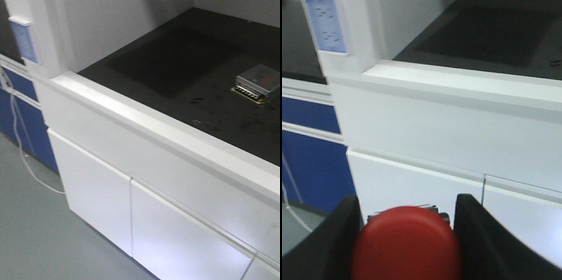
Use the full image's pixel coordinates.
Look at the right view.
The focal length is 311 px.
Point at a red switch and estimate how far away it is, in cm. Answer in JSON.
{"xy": [405, 255], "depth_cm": 9.1}
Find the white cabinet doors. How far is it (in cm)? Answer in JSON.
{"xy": [422, 183], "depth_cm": 78.8}
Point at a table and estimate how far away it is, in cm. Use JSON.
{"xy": [485, 85], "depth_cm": 56.3}
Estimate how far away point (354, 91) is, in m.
0.692
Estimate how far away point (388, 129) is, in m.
0.726
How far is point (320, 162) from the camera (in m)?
1.159
